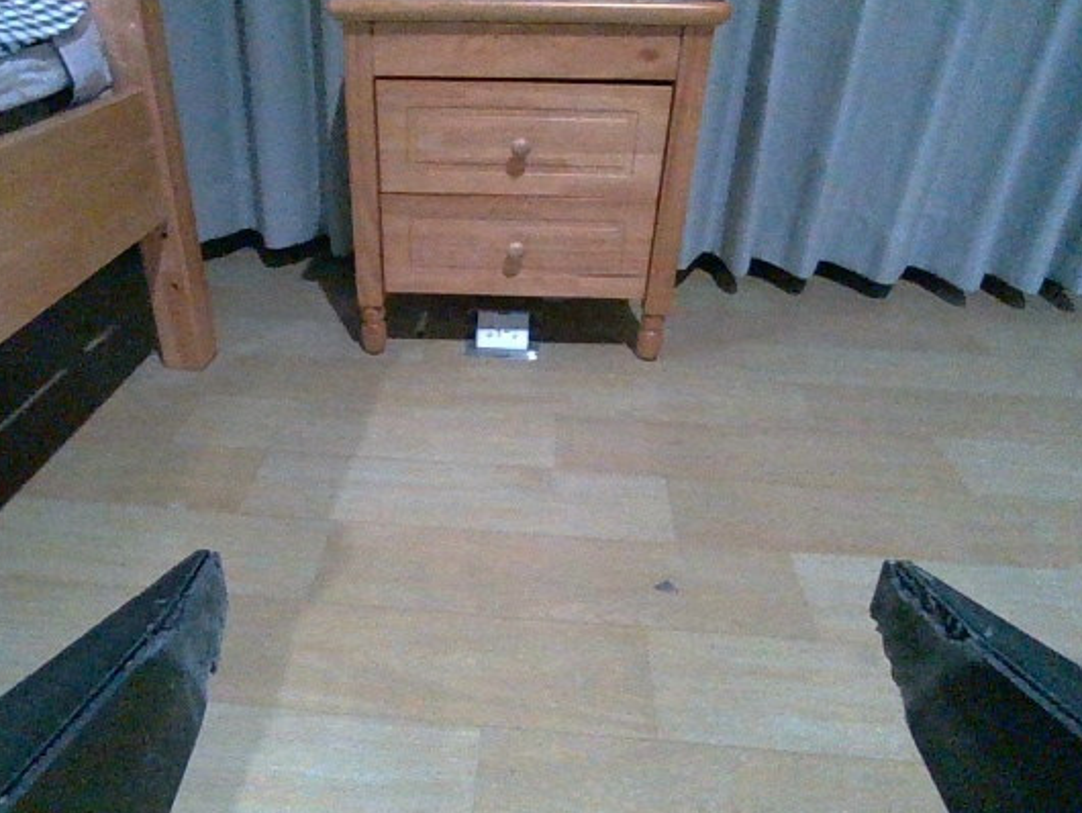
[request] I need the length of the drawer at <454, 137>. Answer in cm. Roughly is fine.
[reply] approx. 37 cm
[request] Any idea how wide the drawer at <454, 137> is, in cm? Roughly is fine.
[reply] approx. 14 cm
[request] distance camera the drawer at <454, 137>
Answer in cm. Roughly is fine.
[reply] approx. 107 cm
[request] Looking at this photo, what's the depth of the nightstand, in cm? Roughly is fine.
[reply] approx. 106 cm
